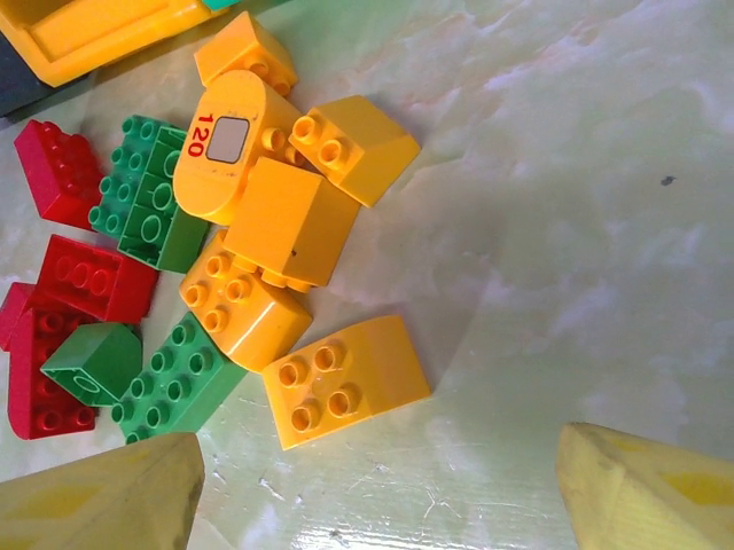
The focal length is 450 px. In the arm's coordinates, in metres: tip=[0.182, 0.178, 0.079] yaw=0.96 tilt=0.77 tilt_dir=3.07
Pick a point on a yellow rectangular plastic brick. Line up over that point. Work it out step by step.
Yellow rectangular plastic brick: pixel (360, 372)
Where the gripper would land: (468, 415)
Gap right in the image ~ -0.030 m
Gap up in the image ~ 0.015 m
Image right, in the arm's axes = (cos(yaw), sin(yaw)) = (cos(0.96), sin(0.96)) = (0.574, 0.819)
Image up, in the arm's axes = (-sin(yaw), cos(yaw)) = (-0.819, 0.574)
Move = gap right * image right + gap up * image up = -0.030 * (0.574, 0.819) + 0.015 * (-0.819, 0.574) = (-0.030, -0.016) m
New position = tip + move = (0.182, 0.178) + (-0.030, -0.016) = (0.152, 0.162) m
Distance to move = sqrt((-0.030)**2 + (-0.016)**2) = 0.034 m
Already lined up (within 0.02 m)? 0.034 >= 0.02, so no
